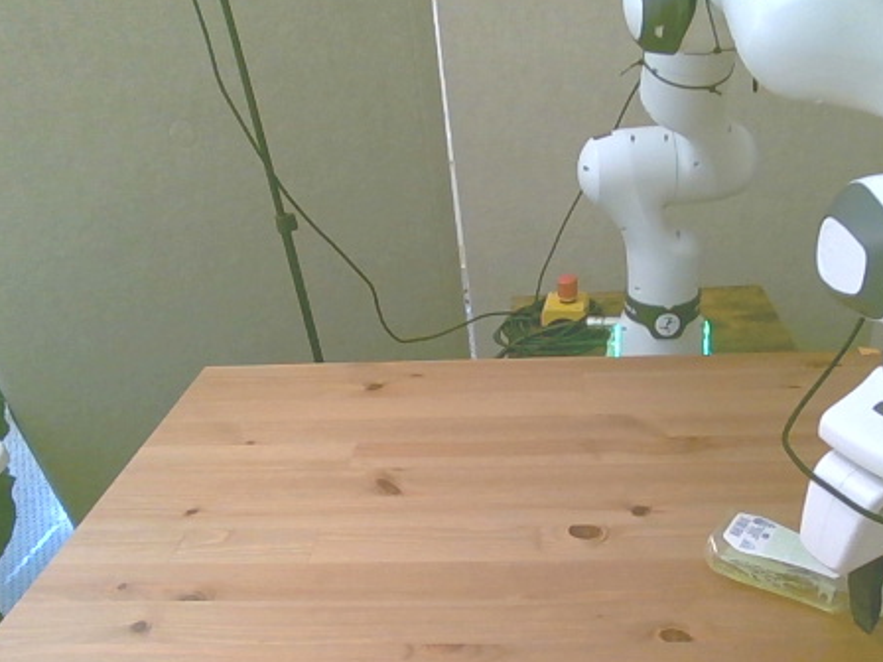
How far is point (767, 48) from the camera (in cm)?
61.6
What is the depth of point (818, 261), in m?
0.552
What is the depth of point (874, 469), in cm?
46.6
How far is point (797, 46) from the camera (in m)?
0.603
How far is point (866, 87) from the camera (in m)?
0.617
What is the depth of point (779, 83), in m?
0.638
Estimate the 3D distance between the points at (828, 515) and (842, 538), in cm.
1.7
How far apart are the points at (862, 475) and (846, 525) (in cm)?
3.3
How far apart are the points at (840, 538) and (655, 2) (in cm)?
53.3
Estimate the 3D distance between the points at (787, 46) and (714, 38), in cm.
18.0
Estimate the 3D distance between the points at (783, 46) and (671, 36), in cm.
17.8
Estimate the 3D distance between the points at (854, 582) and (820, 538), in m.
0.095
